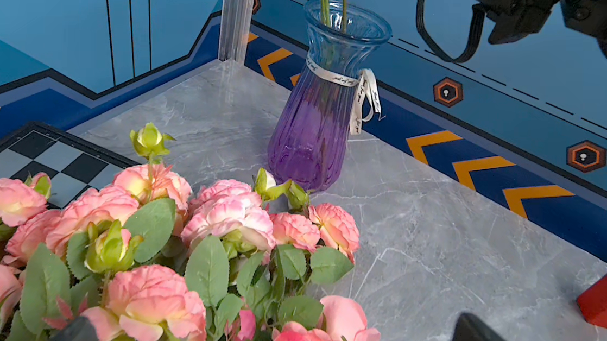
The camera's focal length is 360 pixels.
Q: Which thirds line would the checkerboard at (38, 157) have to cross the centre of the frame to reach: left or right?
1: right 2: left
A: 1
Q: Measuring sideways from the checkerboard at (38, 157), which edge of the frame, right or left, could a ruler reach in the shortest distance?
1: right 2: left
A: 2
